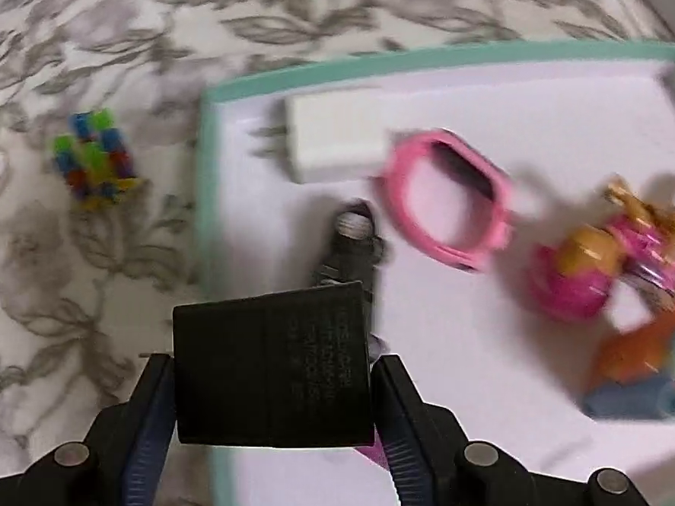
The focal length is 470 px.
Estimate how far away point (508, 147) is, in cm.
20.7
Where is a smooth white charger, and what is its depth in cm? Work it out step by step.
Location: (338, 129)
Edges: (288, 139), (387, 129)
Size in the image = sqrt((387 - 288)^2 + (139 - 129)^2) = 100 px
True size ≈ 4.4 cm
Depth = focal length * true size / size in the image = 470 * 4.4 / 100 = 20.7 cm
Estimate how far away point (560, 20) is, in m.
0.230
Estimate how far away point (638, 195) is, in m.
0.184
